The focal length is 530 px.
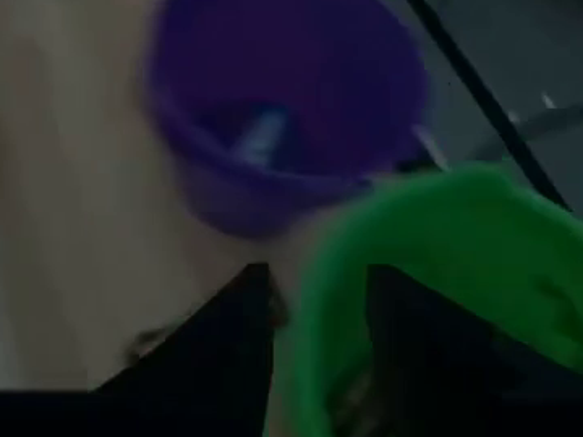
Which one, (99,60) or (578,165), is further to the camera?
(578,165)

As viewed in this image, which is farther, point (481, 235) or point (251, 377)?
point (481, 235)

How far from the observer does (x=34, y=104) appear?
1.102 ft

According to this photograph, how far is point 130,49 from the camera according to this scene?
373 mm

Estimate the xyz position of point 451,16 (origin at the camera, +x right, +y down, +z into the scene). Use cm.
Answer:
(52.9, -67.1, 174.3)

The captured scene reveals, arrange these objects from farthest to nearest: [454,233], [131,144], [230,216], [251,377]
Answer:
[131,144], [230,216], [454,233], [251,377]

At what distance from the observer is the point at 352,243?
0.216m

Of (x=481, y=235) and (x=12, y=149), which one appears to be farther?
(x=12, y=149)

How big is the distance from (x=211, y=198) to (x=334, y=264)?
4.15 inches

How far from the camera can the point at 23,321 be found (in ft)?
0.935

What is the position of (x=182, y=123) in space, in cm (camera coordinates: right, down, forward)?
(-4.8, -4.1, 22.8)

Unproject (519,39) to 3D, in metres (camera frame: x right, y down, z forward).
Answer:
(0.769, -0.607, 1.784)

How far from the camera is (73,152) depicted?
0.330 meters

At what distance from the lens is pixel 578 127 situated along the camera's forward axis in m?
1.689

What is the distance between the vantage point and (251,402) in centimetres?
7.7

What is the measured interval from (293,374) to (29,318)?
6.97 inches

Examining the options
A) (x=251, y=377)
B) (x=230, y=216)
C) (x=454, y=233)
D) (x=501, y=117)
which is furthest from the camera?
(x=501, y=117)

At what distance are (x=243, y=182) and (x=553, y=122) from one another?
66.21 inches

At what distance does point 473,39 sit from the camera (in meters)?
1.726

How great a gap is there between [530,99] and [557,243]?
1.604 metres

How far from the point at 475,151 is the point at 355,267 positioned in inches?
55.67

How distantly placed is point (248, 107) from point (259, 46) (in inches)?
1.59

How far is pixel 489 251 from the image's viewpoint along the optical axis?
0.281 m
